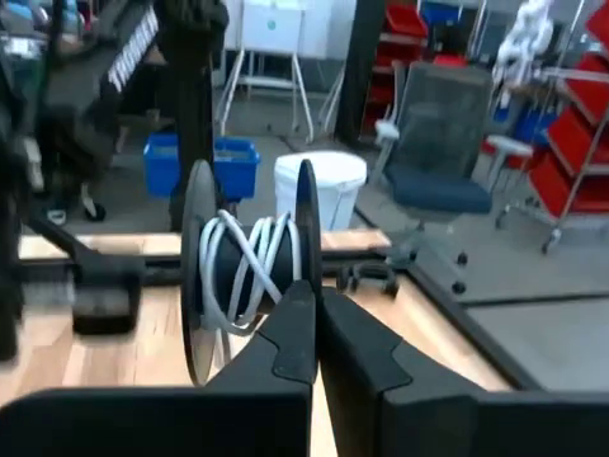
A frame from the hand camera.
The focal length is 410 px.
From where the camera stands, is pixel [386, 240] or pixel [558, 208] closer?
Pixel [386, 240]
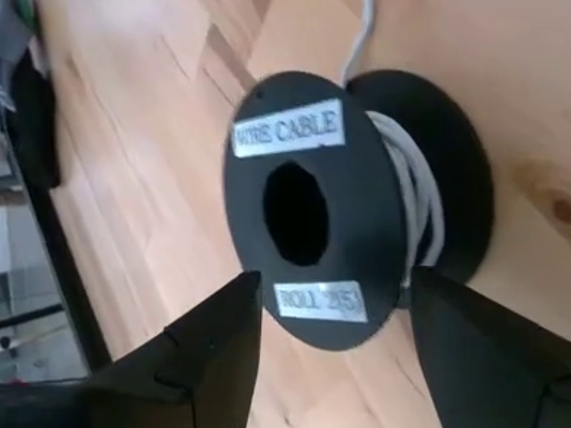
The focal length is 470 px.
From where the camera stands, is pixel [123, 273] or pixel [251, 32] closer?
Pixel [251, 32]
